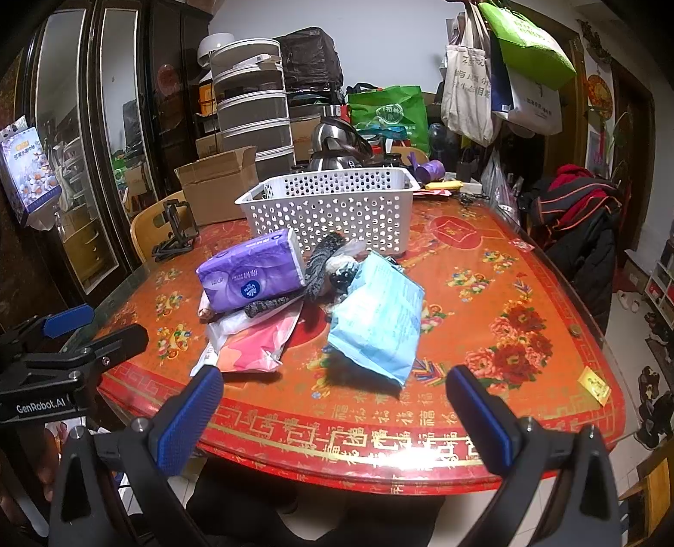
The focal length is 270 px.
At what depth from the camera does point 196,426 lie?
0.077 m

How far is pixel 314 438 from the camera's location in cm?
20.6

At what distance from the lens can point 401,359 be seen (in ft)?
0.755

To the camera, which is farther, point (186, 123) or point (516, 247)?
point (186, 123)

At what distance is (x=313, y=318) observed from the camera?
34.7 centimetres

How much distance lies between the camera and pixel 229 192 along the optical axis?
2.249 ft

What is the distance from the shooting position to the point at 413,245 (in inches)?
19.36

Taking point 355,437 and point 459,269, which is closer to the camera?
point 355,437

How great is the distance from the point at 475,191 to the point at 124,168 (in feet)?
7.201

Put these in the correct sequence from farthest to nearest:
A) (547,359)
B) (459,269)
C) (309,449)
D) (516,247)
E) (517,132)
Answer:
(517,132) > (516,247) > (459,269) > (547,359) > (309,449)

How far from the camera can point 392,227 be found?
41.9 cm

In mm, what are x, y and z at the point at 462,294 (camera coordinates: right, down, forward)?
(184, 29, 357)

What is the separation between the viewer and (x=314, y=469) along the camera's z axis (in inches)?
7.08

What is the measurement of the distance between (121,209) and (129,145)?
0.991 metres

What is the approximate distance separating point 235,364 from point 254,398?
1.68 inches

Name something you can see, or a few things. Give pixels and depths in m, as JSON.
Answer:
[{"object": "blue packet", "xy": [378, 321], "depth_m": 0.247}, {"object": "red flowered table", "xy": [509, 295], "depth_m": 0.339}]

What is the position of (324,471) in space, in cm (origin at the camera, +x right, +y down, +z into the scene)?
(-1.1, 16.8, 17.8)

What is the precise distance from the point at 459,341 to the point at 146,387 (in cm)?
40.2
